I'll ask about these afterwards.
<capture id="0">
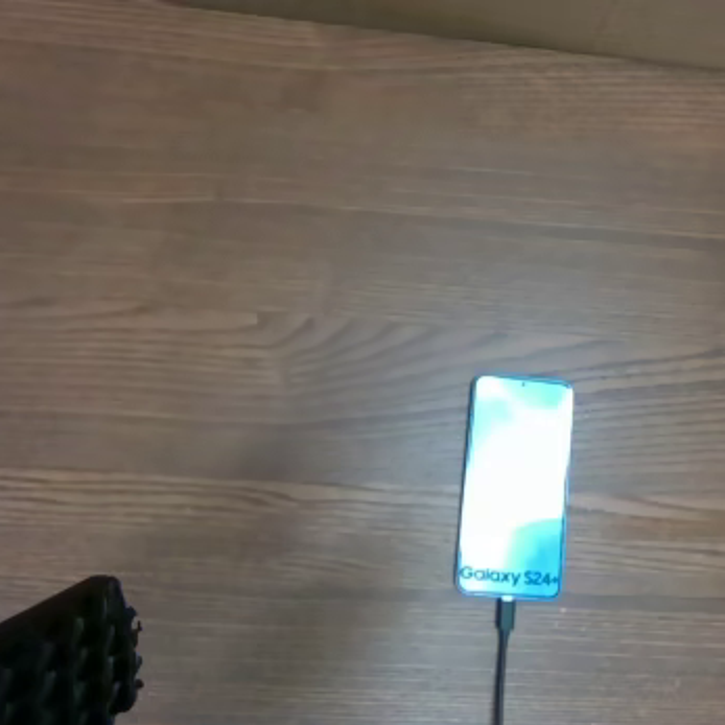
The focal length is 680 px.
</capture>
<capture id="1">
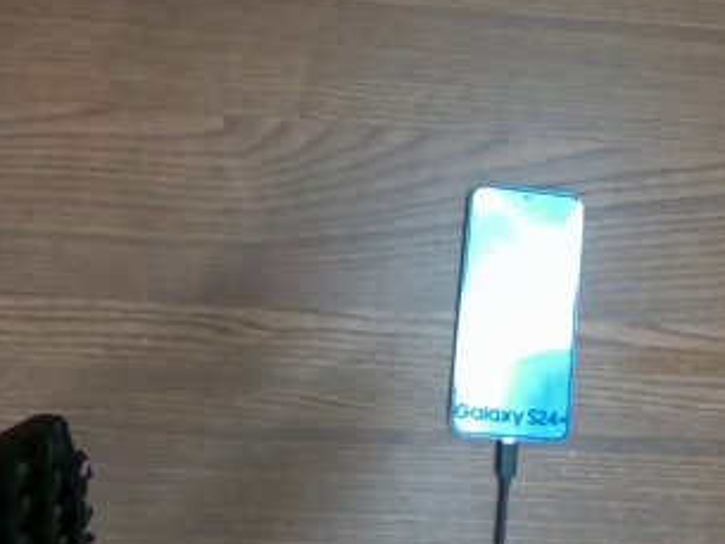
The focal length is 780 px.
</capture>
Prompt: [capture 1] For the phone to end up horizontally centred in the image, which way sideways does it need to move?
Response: left

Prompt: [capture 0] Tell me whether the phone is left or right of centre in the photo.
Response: right

